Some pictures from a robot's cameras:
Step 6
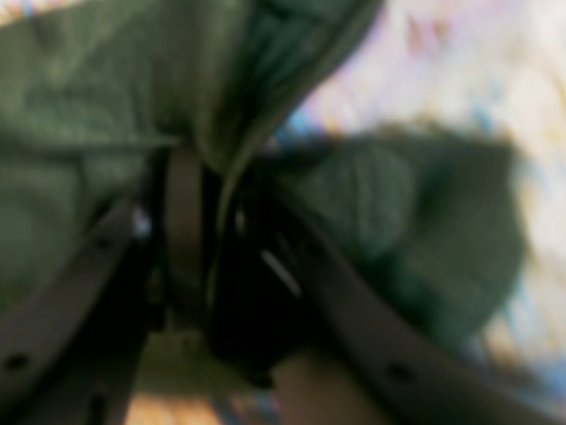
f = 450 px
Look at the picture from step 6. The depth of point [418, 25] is 136mm.
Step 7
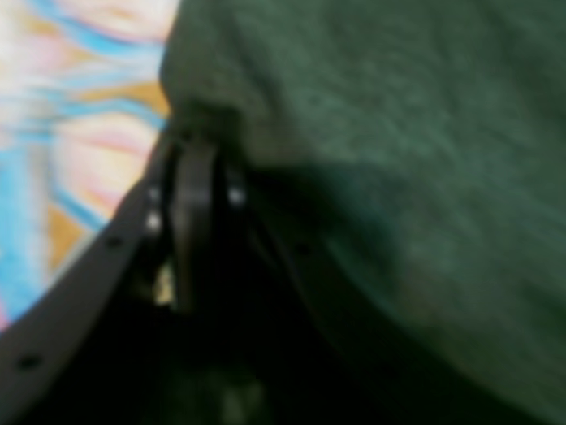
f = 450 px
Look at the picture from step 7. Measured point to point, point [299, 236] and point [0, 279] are 99mm apart.
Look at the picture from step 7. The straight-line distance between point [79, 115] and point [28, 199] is 30mm.
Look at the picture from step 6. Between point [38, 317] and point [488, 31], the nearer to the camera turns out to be point [38, 317].
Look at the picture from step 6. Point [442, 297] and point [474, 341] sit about 14mm from each other.
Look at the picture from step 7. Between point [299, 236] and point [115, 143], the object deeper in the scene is point [115, 143].
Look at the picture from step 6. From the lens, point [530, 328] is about 133mm away.
